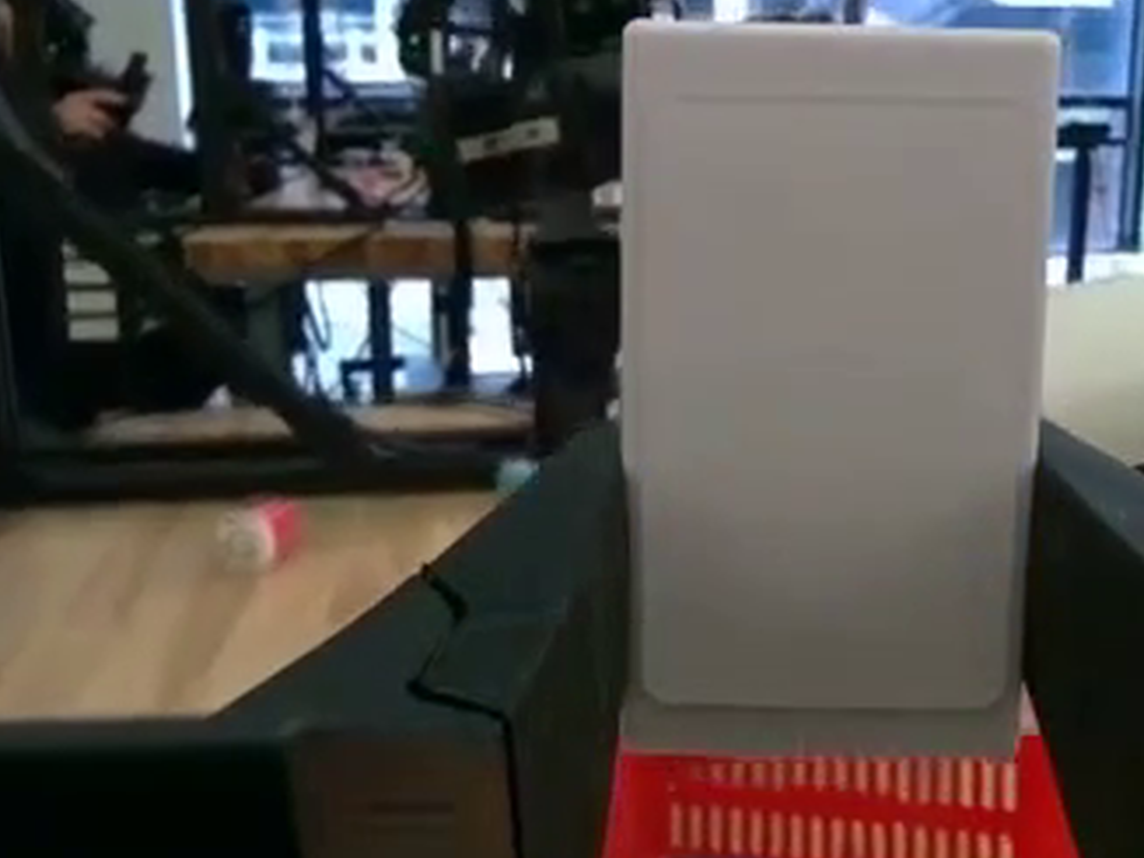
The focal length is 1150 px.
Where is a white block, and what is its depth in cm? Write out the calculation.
Location: (841, 148)
Opposite edges: (826, 750), (842, 29)
Apparent span = sqrt((842 - 826)^2 + (750 - 29)^2) = 721 px
True span ≈ 6.2 cm
Distance from the camera = focal length * true span / apparent span = 1150 * 6.2 / 721 = 9.9 cm
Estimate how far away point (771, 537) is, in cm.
9.8
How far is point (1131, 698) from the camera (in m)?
0.076
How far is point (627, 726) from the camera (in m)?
0.101
